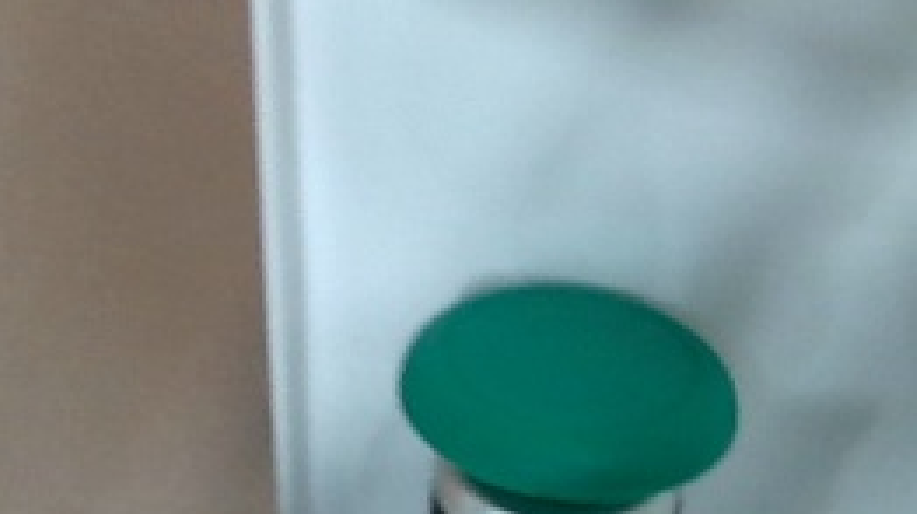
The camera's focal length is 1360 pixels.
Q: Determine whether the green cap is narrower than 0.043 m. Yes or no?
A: yes
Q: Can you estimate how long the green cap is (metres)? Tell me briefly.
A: The physical length of the green cap comes to roughly 0.041 m.
